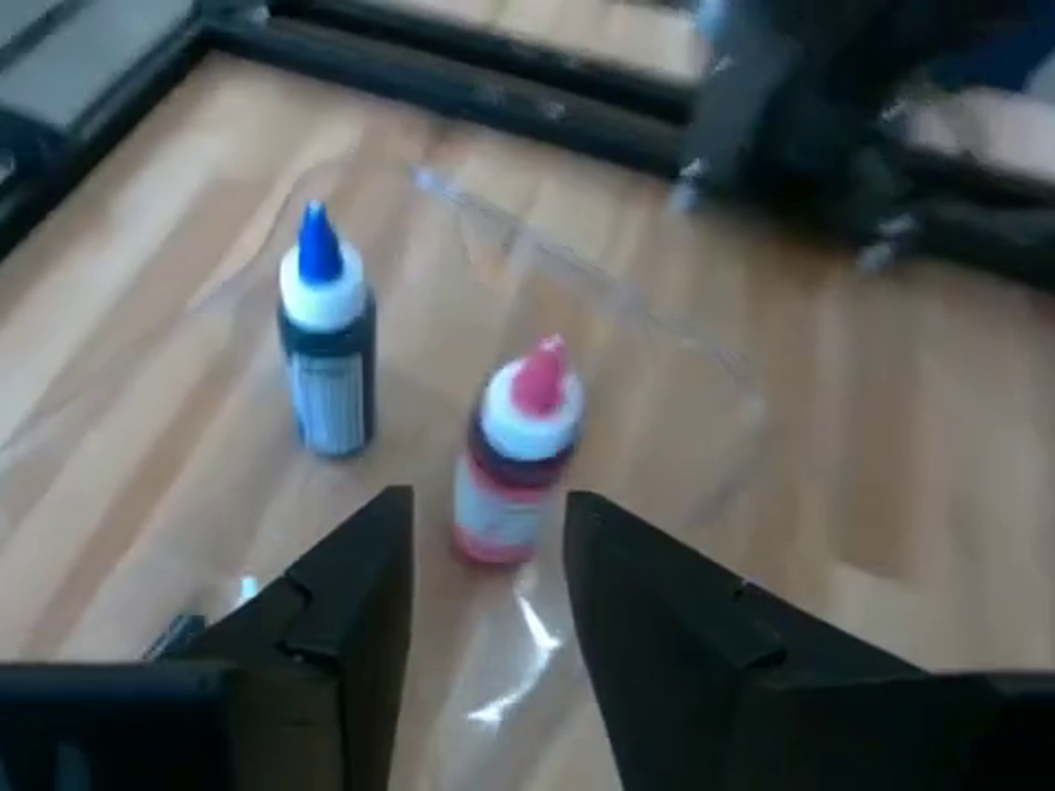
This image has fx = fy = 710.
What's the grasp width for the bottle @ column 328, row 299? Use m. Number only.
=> 0.032
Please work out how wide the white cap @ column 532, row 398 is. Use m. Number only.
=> 0.032
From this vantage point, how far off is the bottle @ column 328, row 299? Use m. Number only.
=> 0.228
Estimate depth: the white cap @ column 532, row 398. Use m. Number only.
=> 0.200
